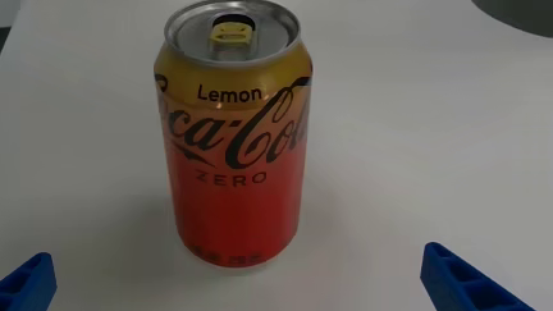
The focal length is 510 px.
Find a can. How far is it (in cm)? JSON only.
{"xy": [233, 100], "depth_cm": 18.3}
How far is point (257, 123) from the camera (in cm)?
18.9
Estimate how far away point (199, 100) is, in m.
0.185
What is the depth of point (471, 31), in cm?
44.2
